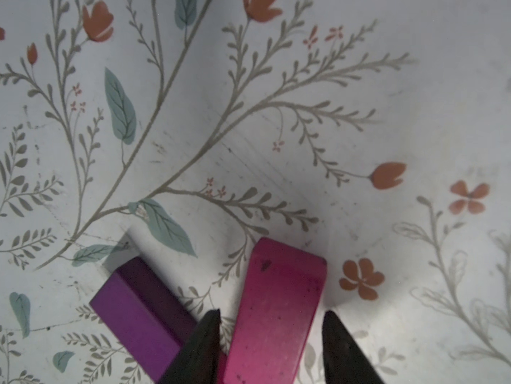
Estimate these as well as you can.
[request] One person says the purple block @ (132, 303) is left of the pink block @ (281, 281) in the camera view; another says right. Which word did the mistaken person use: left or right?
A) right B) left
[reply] A
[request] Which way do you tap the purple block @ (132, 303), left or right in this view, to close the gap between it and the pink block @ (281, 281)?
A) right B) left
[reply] A
